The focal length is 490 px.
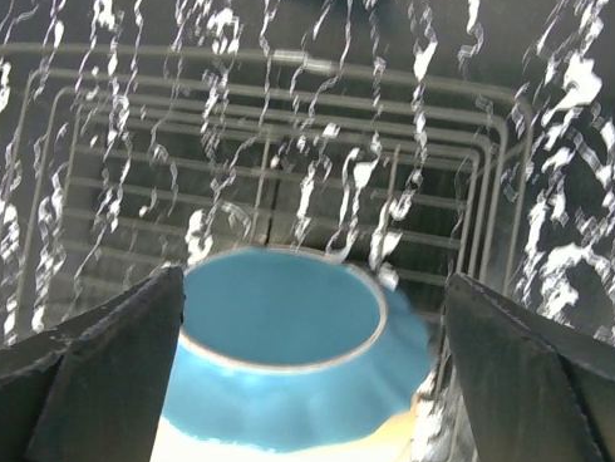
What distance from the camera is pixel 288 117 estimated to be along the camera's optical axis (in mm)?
439

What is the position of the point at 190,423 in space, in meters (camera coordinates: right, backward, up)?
(-0.058, -0.245, -0.095)

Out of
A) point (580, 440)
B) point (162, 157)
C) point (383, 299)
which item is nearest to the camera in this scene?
point (580, 440)

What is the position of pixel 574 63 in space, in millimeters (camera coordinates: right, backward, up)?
(214, -386, 135)

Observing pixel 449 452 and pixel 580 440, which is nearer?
pixel 580 440

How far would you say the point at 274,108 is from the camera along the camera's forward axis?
1.451 ft

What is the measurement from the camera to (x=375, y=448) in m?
0.27

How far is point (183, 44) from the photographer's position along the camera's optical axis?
466 millimetres

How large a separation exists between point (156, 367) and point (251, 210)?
1.052 ft

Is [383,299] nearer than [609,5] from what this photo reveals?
Yes

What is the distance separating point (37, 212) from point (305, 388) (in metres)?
0.38

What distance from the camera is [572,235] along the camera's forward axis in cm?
38.1

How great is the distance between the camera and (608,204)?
1.234 feet

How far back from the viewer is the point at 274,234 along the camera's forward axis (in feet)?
1.44

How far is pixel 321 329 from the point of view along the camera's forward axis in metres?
0.30

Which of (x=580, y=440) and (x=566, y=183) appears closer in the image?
(x=580, y=440)

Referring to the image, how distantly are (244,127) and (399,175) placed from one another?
0.15 meters

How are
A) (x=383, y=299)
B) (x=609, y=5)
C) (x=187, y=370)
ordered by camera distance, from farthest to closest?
(x=609, y=5)
(x=383, y=299)
(x=187, y=370)

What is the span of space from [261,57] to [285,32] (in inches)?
1.23

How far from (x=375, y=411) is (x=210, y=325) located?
0.10 metres

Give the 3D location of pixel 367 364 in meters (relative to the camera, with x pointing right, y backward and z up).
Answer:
(0.033, -0.277, -0.075)

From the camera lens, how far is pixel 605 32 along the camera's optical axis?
1.251 ft

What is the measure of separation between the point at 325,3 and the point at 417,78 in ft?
0.36
